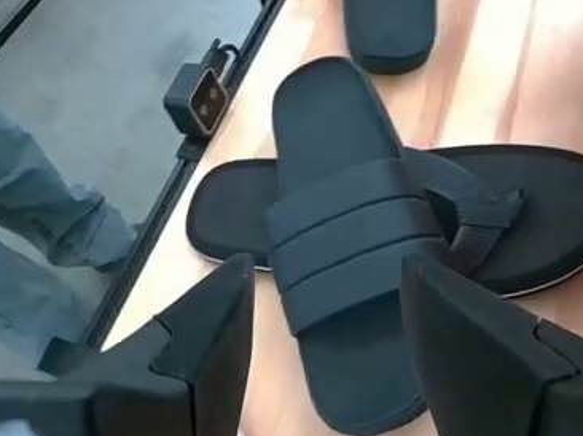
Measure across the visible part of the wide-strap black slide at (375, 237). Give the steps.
Actual span: about 8.6 cm
Endpoints: (273, 269), (435, 220)
Apparent span = sqrt((435 - 273)^2 + (269 - 220)^2) = 169 px
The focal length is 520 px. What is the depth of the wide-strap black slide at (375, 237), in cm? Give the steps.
Distance from the camera = focal length * actual span / apparent span = 520 * 8.6 / 169 = 26.5 cm
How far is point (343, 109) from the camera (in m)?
0.333
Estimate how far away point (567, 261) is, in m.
0.299
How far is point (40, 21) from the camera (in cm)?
196.4
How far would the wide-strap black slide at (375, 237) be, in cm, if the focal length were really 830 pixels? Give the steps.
Distance from the camera = focal length * actual span / apparent span = 830 * 8.6 / 169 = 42.2 cm
